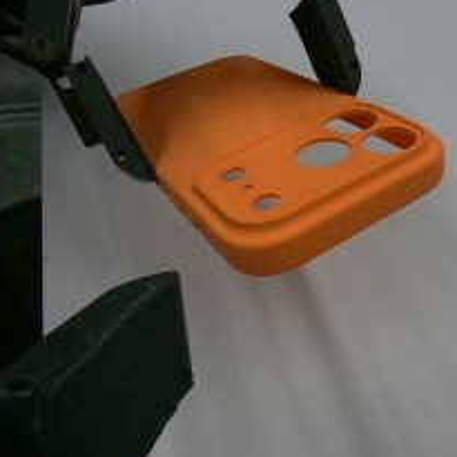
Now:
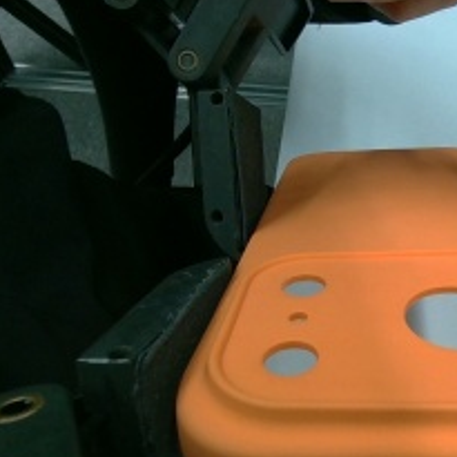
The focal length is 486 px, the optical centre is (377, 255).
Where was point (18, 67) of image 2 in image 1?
out of view
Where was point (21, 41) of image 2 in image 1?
out of view
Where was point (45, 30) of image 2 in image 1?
out of view
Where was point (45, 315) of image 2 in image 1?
out of view
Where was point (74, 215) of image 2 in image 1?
out of view
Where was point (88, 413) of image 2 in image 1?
on the gripper
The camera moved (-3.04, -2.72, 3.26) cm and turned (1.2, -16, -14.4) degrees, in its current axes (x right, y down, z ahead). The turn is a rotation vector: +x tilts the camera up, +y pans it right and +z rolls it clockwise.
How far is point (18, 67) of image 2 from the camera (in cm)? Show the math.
In image 1: out of view, so can't triangulate
Depth ≈ 127.7 cm
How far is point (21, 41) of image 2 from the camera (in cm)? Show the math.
In image 1: out of view, so can't triangulate
Depth ≈ 133.6 cm
